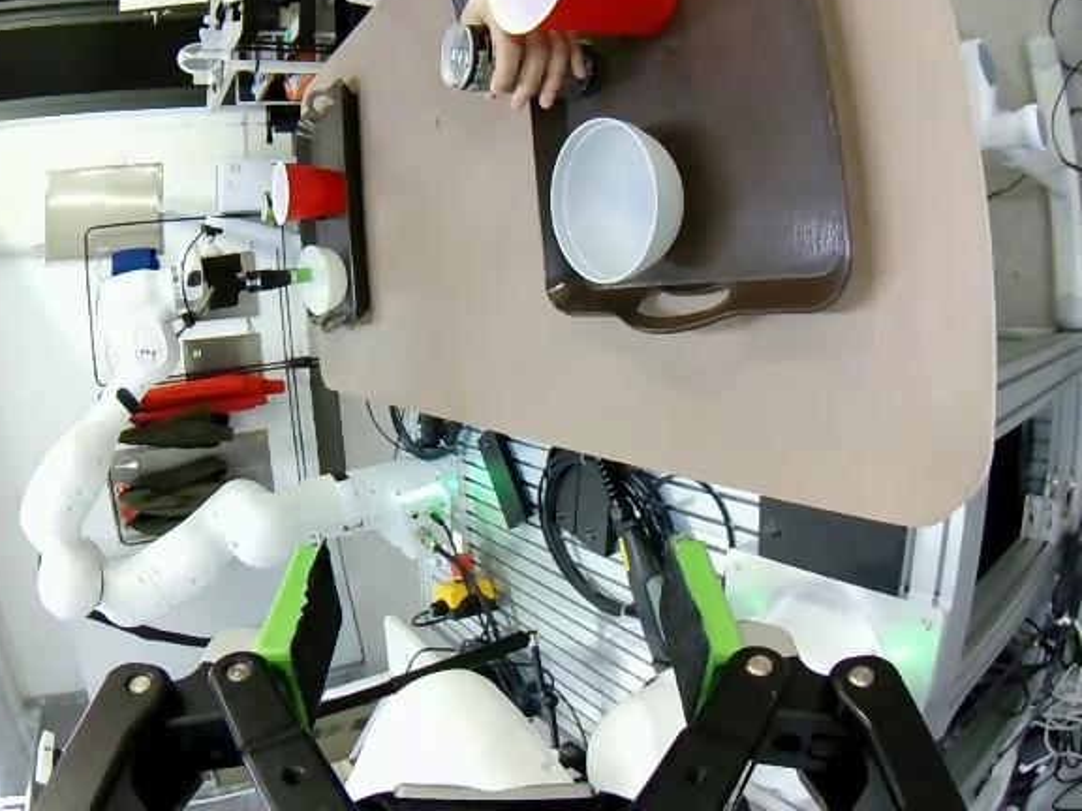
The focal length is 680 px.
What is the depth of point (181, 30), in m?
3.93
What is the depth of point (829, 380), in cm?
37.3
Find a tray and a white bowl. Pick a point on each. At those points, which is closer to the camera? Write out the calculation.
Tray: at (733, 92), depth ~ 39.7 cm
White bowl: at (617, 181), depth ~ 48.1 cm
Depths: 39.7 < 48.1
Answer: tray
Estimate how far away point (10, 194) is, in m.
3.52
